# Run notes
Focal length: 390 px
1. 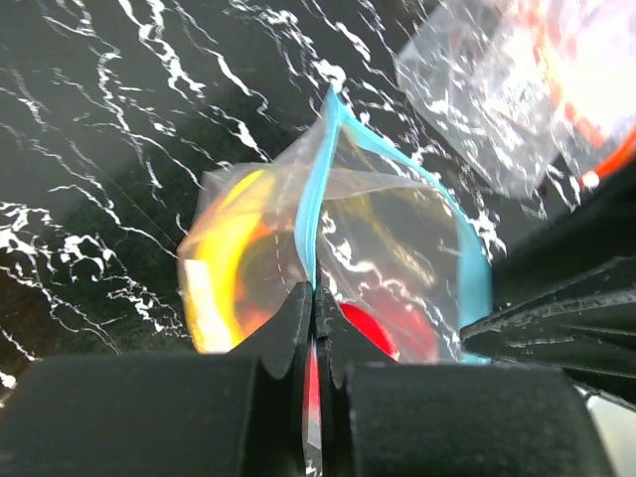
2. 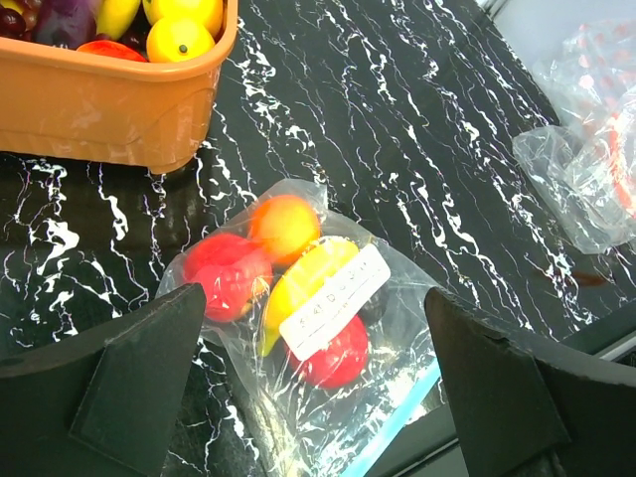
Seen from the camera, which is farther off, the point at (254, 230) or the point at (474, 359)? the point at (254, 230)
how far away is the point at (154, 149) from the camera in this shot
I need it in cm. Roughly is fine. 38 cm
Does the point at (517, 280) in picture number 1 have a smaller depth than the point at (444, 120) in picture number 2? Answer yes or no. yes
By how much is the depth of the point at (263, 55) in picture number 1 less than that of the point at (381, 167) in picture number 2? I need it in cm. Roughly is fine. 13 cm
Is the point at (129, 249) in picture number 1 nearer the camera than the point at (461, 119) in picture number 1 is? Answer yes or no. yes
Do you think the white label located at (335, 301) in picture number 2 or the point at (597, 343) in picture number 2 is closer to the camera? the white label located at (335, 301) in picture number 2
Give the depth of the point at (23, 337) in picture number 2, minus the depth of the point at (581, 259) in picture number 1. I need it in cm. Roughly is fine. 18 cm
